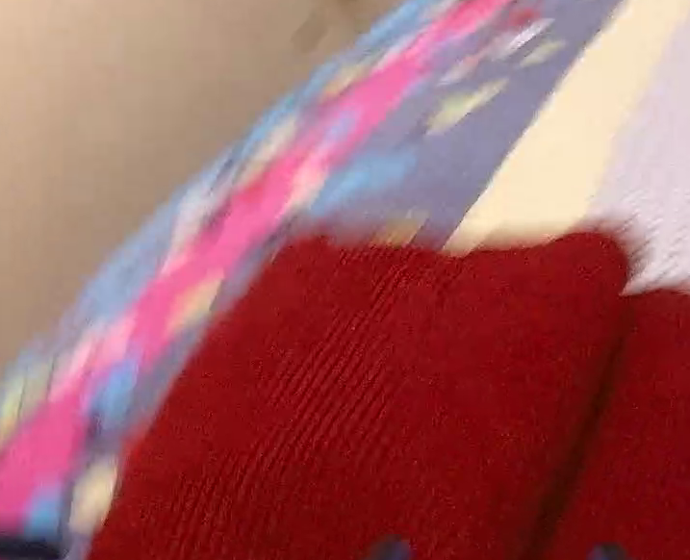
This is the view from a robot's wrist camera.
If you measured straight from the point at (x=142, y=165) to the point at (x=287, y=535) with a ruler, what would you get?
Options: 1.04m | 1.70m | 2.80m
1.70m

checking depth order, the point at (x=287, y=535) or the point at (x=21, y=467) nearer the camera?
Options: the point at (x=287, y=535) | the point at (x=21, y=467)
the point at (x=287, y=535)

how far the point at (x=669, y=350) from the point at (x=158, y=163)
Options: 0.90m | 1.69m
1.69m

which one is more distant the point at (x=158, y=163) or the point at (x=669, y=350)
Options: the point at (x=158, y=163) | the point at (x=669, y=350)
the point at (x=158, y=163)

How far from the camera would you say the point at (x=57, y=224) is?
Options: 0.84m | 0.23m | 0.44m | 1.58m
1.58m

